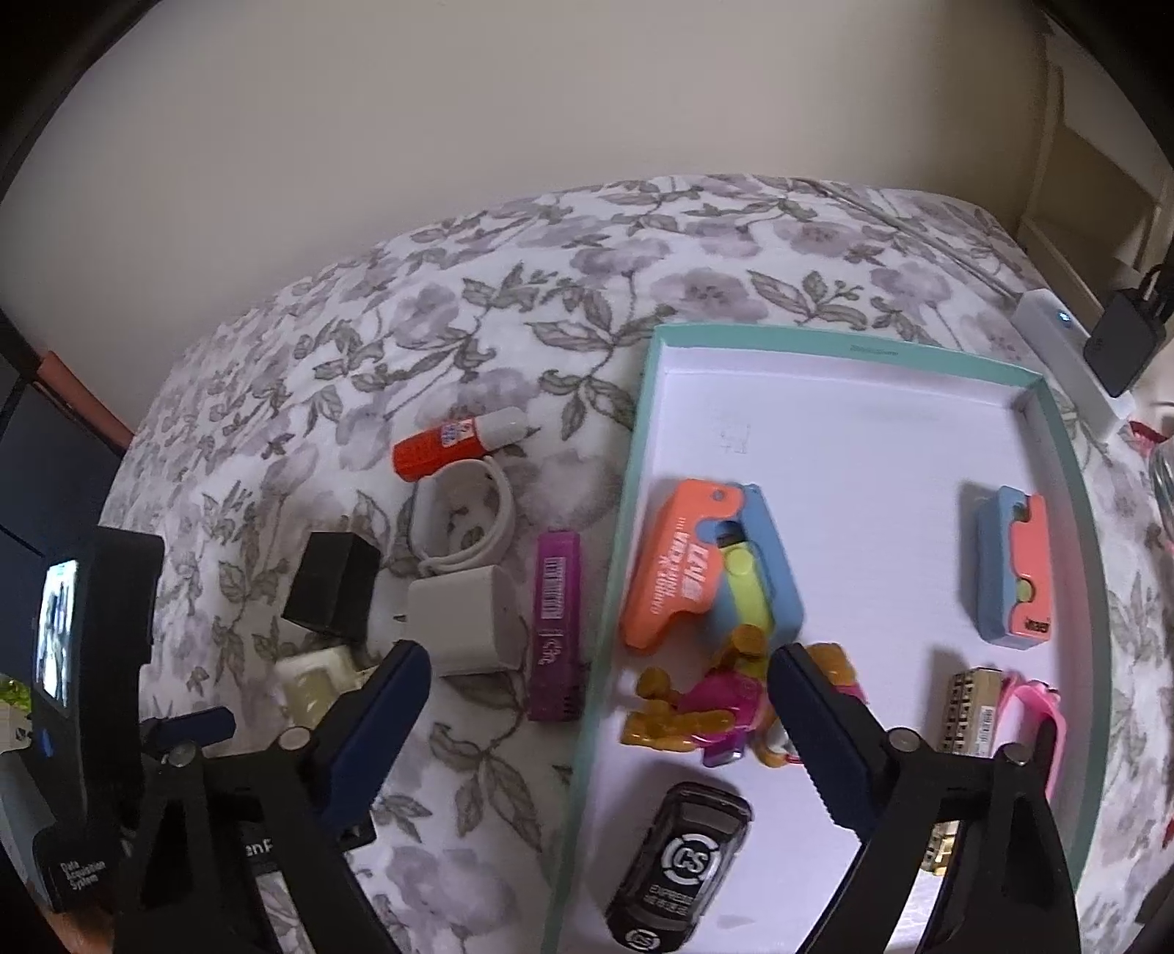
Prompt: Camera directions only: what left/right, up/down and forward/back move takes the teal-rimmed tray at (844, 342) to the purple bar at (558, 624)? Round it.
Response: 5 inches left, 5 inches down, 0 inches back.

Prompt: Which direction on screen, down or up, brings the orange-and-blue toy to the teal-rimmed tray at (844, 342)?
Response: Up.

Prompt: Is the purple bar too wide to go between the gripper's fingers at their full opening of 1.7 inches?
Response: No.

